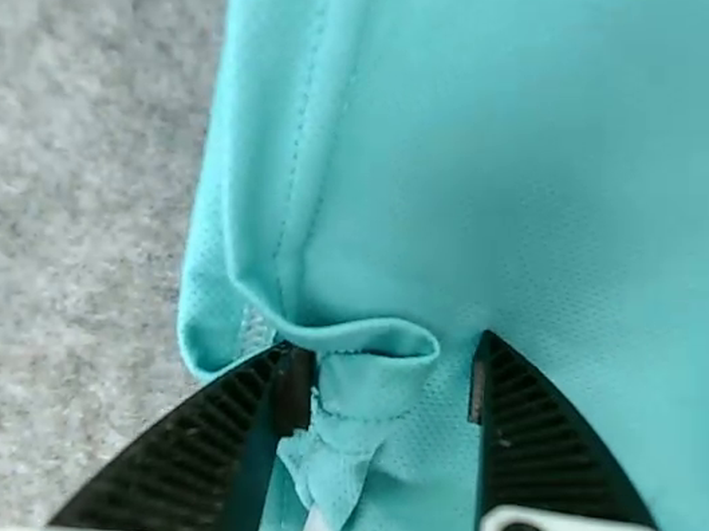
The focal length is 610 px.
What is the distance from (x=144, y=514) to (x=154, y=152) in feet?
0.18

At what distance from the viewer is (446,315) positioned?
11.8 centimetres

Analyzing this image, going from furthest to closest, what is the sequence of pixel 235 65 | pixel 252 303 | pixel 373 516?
pixel 373 516
pixel 252 303
pixel 235 65

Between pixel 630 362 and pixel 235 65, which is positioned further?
pixel 630 362

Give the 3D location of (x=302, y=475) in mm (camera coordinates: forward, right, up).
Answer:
(135, -11, -46)

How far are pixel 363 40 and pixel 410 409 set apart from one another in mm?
73

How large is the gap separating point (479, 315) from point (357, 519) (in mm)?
56

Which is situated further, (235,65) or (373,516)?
(373,516)

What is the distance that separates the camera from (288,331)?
0.11m

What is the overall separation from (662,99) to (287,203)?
61 millimetres

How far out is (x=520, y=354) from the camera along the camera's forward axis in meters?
0.11

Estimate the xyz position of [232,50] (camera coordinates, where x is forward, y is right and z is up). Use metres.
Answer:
(0.087, -0.018, 0.031)

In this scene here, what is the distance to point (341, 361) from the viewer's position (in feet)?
0.39

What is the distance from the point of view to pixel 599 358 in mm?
123

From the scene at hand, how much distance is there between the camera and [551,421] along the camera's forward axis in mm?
97

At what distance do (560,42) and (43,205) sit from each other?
0.09m

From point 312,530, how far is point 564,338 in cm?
7.0

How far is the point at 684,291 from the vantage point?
115 mm

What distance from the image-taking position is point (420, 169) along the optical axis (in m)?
0.10

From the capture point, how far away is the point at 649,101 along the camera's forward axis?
0.319 feet

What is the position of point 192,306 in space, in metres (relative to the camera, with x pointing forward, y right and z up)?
(0.111, -0.030, -0.007)

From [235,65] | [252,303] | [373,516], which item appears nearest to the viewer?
[235,65]
